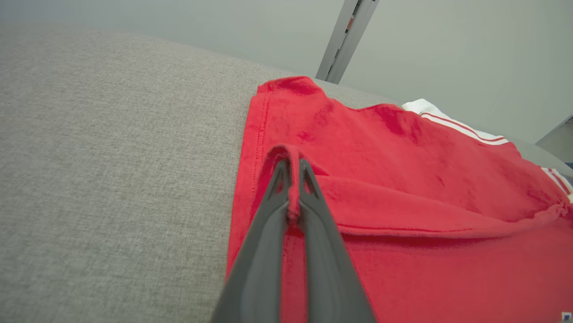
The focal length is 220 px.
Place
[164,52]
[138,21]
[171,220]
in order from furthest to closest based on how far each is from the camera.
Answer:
[138,21] > [164,52] > [171,220]

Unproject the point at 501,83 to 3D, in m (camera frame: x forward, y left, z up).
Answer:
(0.674, -0.684, 0.220)

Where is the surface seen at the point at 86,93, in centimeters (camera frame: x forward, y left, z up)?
(16.8, 16.3, 4.7)

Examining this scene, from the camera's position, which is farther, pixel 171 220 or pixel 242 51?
pixel 242 51

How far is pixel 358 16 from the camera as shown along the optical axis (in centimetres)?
52.8

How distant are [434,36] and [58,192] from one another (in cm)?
75.9

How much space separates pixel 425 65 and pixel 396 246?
0.656 meters

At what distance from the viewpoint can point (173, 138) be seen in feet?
0.523

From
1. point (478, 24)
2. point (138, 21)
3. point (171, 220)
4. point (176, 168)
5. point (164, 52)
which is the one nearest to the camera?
point (171, 220)

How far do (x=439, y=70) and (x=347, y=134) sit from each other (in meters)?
0.609

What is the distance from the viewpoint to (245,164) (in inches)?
6.19

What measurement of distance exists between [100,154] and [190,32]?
1.665 ft

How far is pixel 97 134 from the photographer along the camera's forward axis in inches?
5.68

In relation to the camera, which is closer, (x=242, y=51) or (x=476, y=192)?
(x=476, y=192)

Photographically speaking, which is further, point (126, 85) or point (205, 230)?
point (126, 85)

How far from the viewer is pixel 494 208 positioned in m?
0.193

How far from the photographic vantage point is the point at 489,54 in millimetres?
607

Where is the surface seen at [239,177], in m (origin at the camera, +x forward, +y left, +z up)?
(0.149, 0.033, -0.018)

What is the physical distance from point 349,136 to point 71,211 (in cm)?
20.9

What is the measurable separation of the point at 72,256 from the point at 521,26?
0.958 meters

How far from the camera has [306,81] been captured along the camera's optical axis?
22.6cm

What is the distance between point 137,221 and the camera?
11.4cm

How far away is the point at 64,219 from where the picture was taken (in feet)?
0.343
